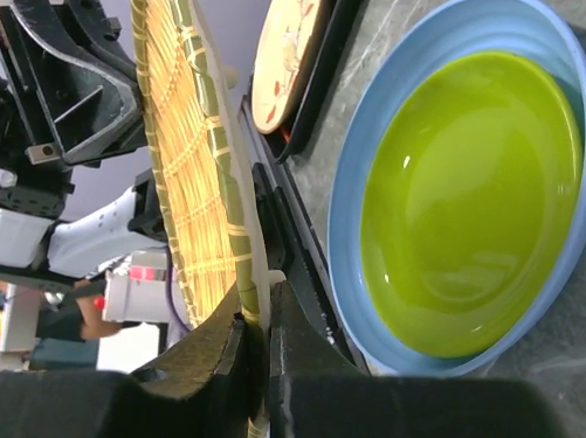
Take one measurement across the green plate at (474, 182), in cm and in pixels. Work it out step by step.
Real size ≈ 14.4 cm
Edge pixels: (419, 352), (517, 56)
Apparent size = √((517 - 419)² + (352 - 56)²) = 312 px
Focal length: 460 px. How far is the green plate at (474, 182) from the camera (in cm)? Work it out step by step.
Depth = focal length × real size / apparent size = 460 × 14.4 / 312 = 21.2 cm
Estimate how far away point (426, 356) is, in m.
0.225
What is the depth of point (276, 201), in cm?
52.6
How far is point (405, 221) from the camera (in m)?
0.279
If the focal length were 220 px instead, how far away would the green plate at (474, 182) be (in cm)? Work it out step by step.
Depth = focal length × real size / apparent size = 220 × 14.4 / 312 = 10.2 cm
